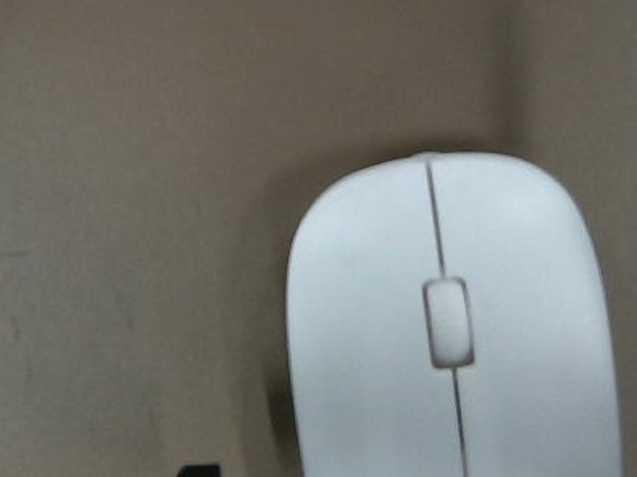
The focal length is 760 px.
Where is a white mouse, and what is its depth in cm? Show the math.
Position in the image: (453, 368)
Endpoints: (293, 391), (613, 369)
Size in pixels = sqrt((613 - 293)^2 + (391 - 369)^2) = 321 px
True size: about 5.7 cm
Depth = focal length * true size / size in pixels = 760 * 5.7 / 321 = 13.5 cm
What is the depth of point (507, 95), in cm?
14.3
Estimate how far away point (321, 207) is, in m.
0.132
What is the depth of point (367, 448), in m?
0.135
